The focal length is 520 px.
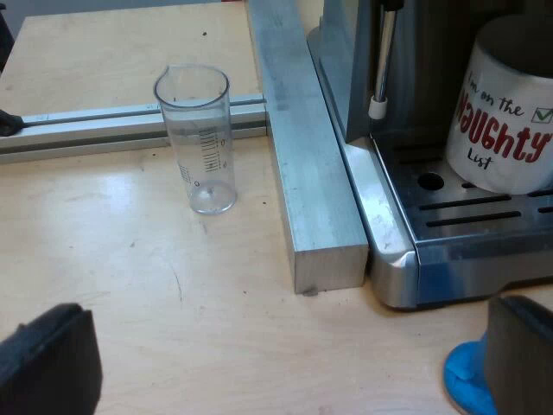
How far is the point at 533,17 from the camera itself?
1.103 feet

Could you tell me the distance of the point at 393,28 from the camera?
33.8 cm

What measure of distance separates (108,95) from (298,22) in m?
0.210

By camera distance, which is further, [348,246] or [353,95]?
[353,95]

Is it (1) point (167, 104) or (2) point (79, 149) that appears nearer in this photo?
(1) point (167, 104)

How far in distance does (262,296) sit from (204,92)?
157 millimetres

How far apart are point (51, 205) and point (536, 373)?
423mm

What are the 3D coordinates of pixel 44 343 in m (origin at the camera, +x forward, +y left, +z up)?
(0.096, 0.043, -0.022)

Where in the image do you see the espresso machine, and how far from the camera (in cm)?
[406,130], 40.9 cm

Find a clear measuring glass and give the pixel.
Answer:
[199, 138]

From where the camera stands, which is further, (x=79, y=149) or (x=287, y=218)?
(x=79, y=149)

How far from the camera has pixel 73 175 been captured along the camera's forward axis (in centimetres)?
46.8

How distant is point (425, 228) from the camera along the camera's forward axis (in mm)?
346

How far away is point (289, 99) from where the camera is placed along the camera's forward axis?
0.455 metres

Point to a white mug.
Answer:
(505, 112)

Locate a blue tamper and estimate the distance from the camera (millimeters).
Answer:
[467, 380], 319 millimeters

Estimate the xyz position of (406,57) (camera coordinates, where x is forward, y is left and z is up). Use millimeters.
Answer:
(361, -84, 112)

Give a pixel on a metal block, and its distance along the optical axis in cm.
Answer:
(302,163), 40.0 cm

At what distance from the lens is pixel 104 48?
60.7cm

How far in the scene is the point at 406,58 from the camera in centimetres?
36.1

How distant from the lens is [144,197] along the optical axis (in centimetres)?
44.8

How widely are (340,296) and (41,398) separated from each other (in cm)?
30.2
